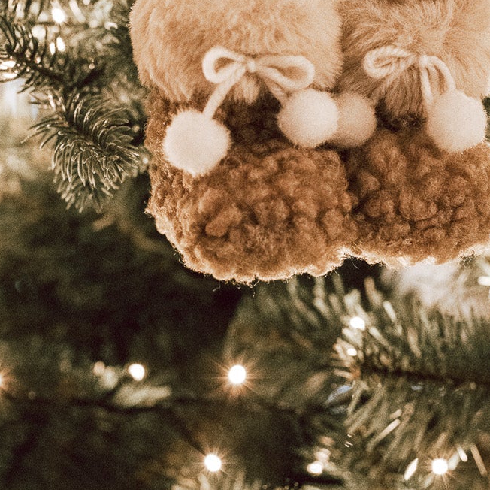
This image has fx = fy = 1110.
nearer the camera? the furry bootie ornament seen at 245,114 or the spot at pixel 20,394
the furry bootie ornament seen at 245,114

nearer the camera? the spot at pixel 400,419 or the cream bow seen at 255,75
the cream bow seen at 255,75

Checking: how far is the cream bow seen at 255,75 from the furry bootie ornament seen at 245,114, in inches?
0.5 inches

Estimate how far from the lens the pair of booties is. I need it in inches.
12.4 inches

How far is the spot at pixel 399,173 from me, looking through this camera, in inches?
12.9 inches

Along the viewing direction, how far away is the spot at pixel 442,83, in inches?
13.1 inches

